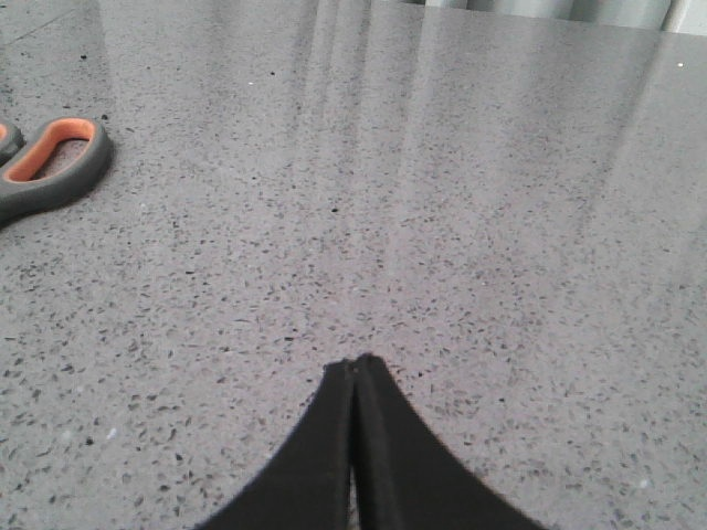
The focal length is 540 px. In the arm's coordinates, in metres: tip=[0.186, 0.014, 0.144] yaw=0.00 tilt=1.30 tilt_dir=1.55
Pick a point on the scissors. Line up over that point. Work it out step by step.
Scissors: pixel (25, 193)
Going straight down, the gripper lands at: (353, 496)
Gap right in the picture ≈ -0.129 m
Gap up in the picture ≈ 0.115 m
Picture right, in the arm's axes = (cos(yaw), sin(yaw)) = (cos(0.00), sin(0.00)) = (1.000, 0.000)
Picture up, in the arm's axes = (-sin(yaw), cos(yaw)) = (0.000, 1.000)
Move = gap right × picture right + gap up × picture up = -0.129 × (1.000, 0.000) + 0.115 × (0.000, 1.000) = (-0.129, 0.115) m
New position = tip + move = (0.186, 0.014) + (-0.129, 0.115) = (0.057, 0.129) m
Length of the move = √((-0.129)² + 0.115²) = 0.173 m
Lined up already (within 0.02 m)? 0.173 ≥ 0.02, so no
